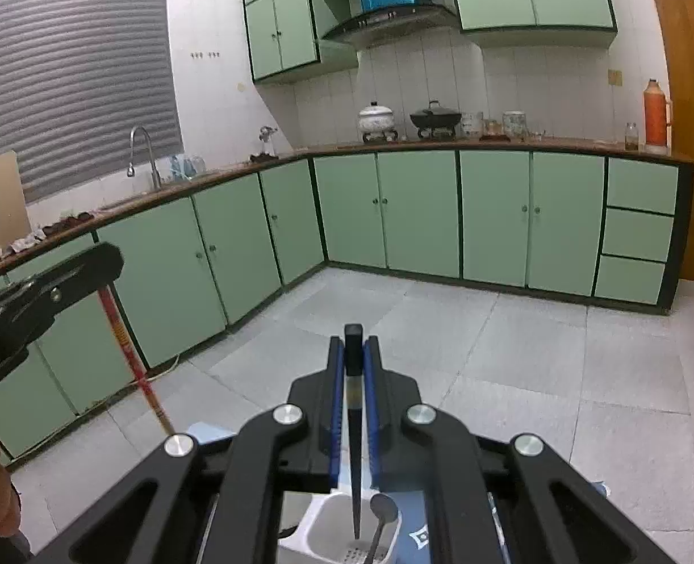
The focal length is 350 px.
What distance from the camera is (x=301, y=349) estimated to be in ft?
5.183

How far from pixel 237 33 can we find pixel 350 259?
187.8cm

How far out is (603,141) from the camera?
4.514 feet

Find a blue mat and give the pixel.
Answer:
(420, 539)

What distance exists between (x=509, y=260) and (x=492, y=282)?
169 millimetres

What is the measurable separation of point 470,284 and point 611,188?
3.041 feet

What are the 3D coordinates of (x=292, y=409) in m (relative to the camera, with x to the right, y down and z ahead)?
(-0.014, 0.032, 0.083)

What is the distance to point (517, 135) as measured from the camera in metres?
1.435

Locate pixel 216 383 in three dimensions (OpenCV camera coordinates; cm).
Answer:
(-56.9, 44.9, 140.7)

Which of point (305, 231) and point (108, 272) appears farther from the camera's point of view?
point (305, 231)

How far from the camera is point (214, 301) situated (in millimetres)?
1650

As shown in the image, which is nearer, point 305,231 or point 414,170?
point 414,170

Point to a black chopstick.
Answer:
[355,437]

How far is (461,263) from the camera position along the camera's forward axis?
71.40 inches

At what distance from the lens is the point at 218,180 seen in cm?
157.2

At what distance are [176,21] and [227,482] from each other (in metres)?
2.541

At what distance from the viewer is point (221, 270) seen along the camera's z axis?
165.9 cm

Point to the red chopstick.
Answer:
(136, 363)

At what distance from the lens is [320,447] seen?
75 millimetres

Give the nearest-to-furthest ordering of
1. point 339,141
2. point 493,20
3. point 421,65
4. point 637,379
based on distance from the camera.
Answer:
point 637,379
point 493,20
point 421,65
point 339,141

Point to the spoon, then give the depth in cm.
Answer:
(383, 513), 25.0 cm
